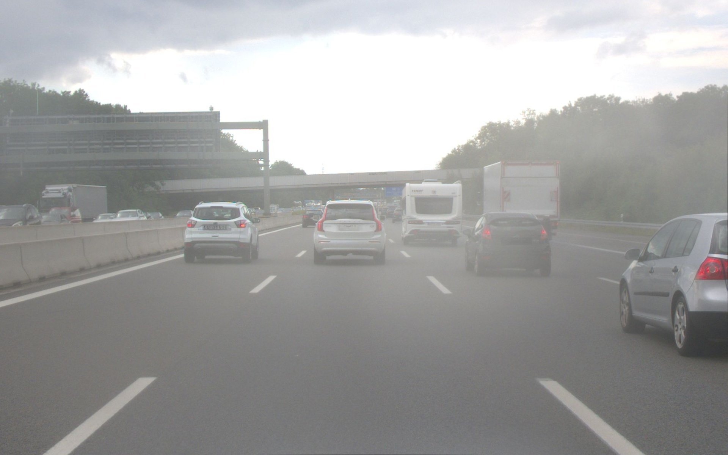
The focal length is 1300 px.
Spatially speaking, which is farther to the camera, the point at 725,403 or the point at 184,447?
the point at 725,403

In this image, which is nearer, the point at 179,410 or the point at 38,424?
the point at 38,424

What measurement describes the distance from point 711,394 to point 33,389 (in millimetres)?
5595

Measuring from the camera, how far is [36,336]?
50.0 feet

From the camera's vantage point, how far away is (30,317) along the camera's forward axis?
17.8m

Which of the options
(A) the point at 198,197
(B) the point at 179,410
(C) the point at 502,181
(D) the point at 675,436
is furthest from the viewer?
(C) the point at 502,181

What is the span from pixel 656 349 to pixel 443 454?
7027 millimetres

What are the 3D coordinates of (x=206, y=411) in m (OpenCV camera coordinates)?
(-1.17, 1.41, 9.77)

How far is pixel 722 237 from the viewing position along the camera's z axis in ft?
38.5

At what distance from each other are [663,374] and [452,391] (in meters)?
2.33

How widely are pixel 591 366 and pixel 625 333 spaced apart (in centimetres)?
372

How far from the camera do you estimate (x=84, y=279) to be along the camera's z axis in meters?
26.7

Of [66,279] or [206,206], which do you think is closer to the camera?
[66,279]

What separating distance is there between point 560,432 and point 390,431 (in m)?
1.16

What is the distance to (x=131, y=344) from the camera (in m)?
14.5

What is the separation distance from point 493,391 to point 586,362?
8.24ft

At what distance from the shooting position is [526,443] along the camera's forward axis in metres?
8.42

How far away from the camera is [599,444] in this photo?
8358 mm

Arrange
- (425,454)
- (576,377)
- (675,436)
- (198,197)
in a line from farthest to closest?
(198,197), (576,377), (675,436), (425,454)

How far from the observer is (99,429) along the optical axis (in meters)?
8.88

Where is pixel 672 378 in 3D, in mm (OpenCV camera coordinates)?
(2836, 1409, 11831)

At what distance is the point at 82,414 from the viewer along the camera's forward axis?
376 inches

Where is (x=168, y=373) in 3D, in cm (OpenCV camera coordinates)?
(-176, 136, 1185)
